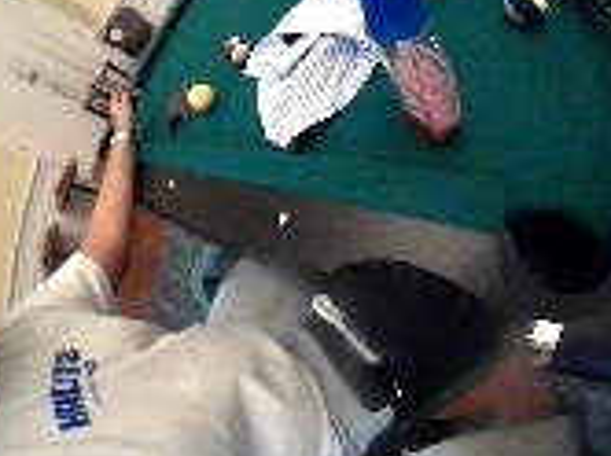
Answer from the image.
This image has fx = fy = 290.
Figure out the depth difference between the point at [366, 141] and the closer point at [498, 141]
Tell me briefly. Approximately 0.090 meters.
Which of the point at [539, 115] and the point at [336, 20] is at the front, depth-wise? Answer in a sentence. The point at [539, 115] is nearer the lens.
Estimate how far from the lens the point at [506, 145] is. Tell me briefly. Estimated at 0.257 meters.
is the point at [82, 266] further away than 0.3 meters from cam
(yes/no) Yes
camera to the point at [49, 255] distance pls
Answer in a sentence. I'd estimate 1.620 meters.
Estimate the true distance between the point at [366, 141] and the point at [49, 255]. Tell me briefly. About 2.341 meters apart.
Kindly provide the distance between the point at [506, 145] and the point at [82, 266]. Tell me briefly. About 0.655 meters, straight-line.
